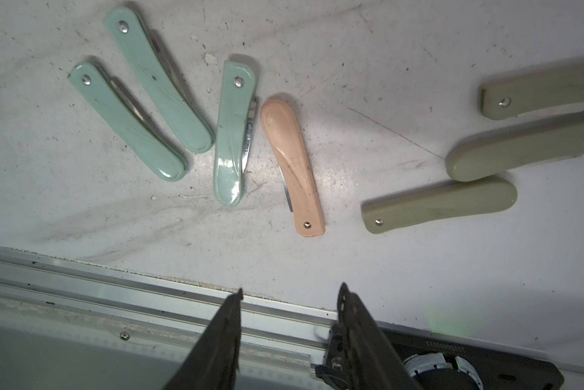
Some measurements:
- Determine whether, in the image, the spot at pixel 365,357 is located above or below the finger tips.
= below
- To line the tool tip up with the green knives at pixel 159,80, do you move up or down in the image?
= up
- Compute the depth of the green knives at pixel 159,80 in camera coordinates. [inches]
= 6.6
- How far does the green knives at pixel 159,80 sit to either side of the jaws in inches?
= left: 3.5
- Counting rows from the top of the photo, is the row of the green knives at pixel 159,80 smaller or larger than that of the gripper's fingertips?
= smaller
